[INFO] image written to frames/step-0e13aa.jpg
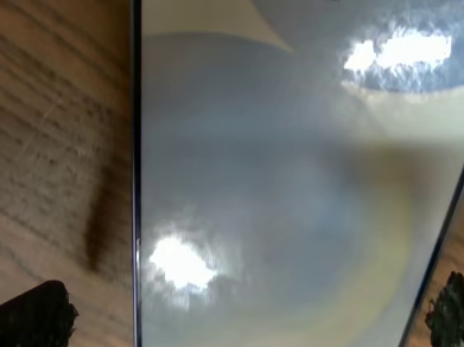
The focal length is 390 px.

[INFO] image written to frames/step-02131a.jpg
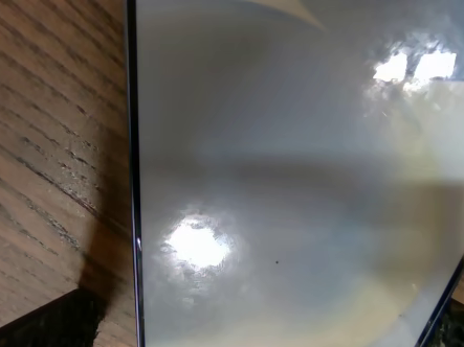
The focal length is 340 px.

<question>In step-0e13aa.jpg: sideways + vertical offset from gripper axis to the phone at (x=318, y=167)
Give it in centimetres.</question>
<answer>right by 1.5 cm, up by 3.3 cm</answer>
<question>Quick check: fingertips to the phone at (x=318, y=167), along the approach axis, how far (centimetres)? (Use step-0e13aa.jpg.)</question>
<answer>1.0 cm</answer>
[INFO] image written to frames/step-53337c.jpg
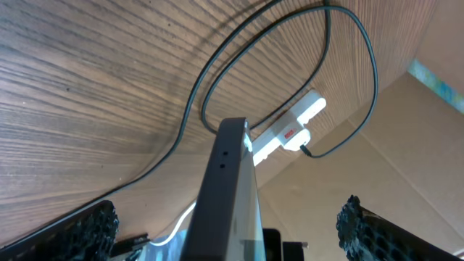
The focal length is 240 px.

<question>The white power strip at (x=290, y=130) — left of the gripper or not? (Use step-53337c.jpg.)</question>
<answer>no</answer>
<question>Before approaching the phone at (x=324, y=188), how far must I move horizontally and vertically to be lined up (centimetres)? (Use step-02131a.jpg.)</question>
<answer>right by 1.5 cm, up by 3.8 cm</answer>
